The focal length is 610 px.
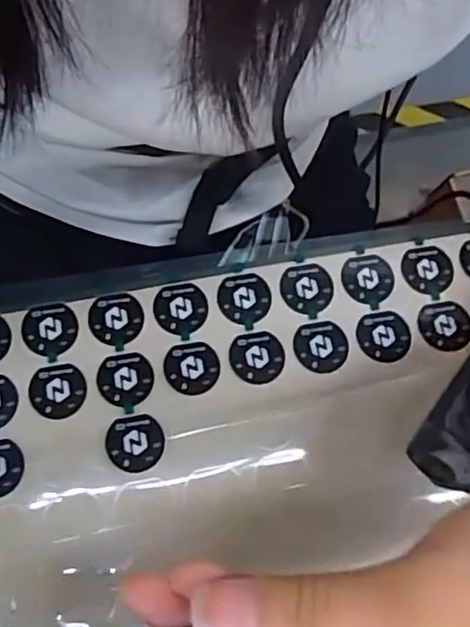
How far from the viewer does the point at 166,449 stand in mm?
252

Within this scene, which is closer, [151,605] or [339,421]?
[151,605]

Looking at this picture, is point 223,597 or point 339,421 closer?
point 223,597

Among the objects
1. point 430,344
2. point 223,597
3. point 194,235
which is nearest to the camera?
point 223,597

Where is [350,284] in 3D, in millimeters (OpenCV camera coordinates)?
(52, -13, 287)

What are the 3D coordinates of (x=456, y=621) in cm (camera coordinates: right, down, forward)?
(3.8, 5.4, 11.1)

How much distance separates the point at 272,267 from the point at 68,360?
0.330 ft

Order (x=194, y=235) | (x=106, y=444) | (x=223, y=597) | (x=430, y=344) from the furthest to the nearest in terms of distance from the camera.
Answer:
(x=194, y=235) > (x=430, y=344) > (x=106, y=444) > (x=223, y=597)

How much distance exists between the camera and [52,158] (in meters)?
0.320

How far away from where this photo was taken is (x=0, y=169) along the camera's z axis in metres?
0.332

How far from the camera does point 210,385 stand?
0.869 feet

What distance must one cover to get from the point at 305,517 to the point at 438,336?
0.327 ft

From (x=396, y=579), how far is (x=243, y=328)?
0.536 feet

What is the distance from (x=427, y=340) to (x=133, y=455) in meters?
0.140

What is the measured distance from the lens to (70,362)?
26.0 centimetres

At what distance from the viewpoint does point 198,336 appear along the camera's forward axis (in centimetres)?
27.1

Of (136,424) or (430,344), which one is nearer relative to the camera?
(136,424)

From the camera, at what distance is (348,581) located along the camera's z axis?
0.407 feet

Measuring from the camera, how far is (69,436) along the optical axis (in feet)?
0.819

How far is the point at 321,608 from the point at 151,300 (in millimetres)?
171

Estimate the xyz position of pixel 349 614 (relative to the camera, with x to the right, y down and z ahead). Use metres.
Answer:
(0.021, 0.058, 0.120)

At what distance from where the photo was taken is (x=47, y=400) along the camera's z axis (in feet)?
0.834

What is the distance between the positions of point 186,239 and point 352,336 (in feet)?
0.391
